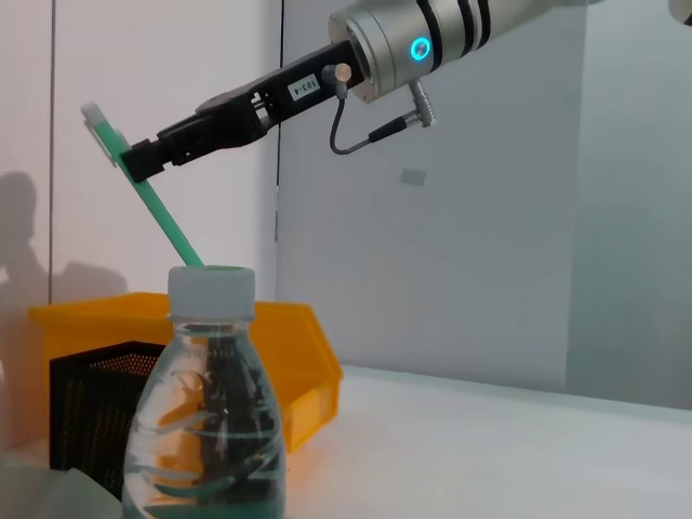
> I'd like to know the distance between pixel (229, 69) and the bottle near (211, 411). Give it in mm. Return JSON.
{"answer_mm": 681}
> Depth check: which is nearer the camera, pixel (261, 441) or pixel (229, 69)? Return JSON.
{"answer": "pixel (261, 441)"}
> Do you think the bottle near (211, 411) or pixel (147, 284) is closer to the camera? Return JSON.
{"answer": "bottle near (211, 411)"}
